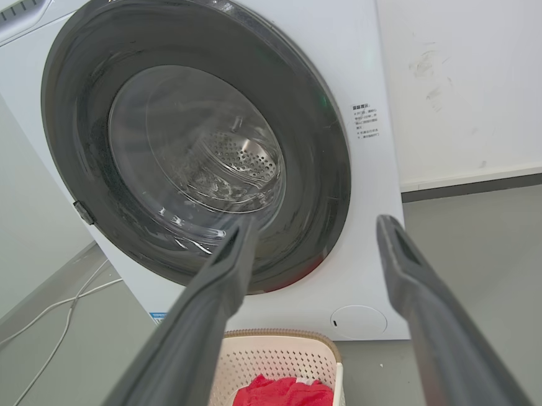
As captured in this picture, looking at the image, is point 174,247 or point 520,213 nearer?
point 174,247

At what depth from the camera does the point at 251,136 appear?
0.524m

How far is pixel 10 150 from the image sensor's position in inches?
47.95

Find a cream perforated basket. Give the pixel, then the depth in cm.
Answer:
(282, 359), 61.9 cm

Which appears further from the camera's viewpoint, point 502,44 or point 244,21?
point 502,44

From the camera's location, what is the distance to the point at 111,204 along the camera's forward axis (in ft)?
1.923

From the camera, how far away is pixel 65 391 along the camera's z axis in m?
0.851

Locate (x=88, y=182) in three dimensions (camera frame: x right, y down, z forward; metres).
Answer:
(-0.312, -0.035, 0.566)

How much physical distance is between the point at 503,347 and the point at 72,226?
158.1cm

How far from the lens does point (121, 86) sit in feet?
1.569

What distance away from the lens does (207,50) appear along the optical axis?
1.274ft

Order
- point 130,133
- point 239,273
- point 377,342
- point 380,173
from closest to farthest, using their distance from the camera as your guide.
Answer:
point 239,273, point 380,173, point 130,133, point 377,342

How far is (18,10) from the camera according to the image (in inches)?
18.37

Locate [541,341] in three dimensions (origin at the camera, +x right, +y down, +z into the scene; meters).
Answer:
(0.539, 0.280, 0.532)

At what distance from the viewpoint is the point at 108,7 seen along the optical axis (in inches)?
15.21

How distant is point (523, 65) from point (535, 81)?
0.212 ft

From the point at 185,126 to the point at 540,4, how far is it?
3.159 ft

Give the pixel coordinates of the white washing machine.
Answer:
(369, 248)

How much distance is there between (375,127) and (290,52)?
150 mm
